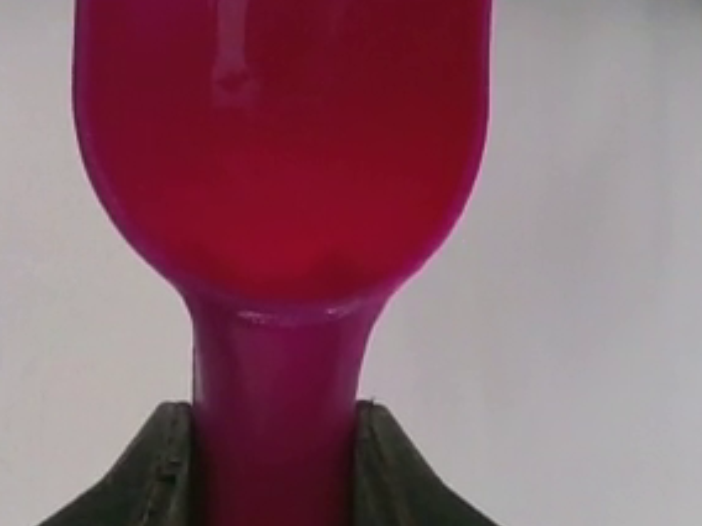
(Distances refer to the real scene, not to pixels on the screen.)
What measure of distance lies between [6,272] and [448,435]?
0.879 ft

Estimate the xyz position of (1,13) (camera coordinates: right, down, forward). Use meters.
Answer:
(-0.153, -0.109, 0.417)

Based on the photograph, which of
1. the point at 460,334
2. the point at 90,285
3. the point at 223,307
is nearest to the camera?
the point at 223,307

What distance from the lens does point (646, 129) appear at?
64.0cm

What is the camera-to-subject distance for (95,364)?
0.445 meters

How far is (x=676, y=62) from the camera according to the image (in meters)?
0.654

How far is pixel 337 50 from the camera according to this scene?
0.125 m

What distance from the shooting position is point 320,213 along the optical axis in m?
0.126

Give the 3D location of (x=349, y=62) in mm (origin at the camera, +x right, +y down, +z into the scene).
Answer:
(0, -26, 126)

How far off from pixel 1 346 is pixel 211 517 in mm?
324

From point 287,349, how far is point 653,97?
567mm

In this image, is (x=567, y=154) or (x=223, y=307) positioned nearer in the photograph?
(x=223, y=307)

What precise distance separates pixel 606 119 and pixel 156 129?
21.02 inches

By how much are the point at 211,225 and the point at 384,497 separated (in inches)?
1.72

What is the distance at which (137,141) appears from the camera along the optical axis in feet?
0.409

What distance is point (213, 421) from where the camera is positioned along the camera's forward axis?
12.8 centimetres

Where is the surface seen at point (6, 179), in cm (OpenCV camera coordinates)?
(-15.3, -3.7, 42.1)

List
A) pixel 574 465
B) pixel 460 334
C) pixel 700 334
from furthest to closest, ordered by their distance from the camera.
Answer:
pixel 700 334, pixel 574 465, pixel 460 334

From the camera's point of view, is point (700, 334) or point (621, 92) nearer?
point (621, 92)

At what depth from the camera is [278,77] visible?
125 mm

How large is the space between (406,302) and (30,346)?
208 millimetres

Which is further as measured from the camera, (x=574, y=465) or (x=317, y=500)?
(x=574, y=465)

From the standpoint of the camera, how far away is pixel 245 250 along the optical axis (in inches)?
4.92
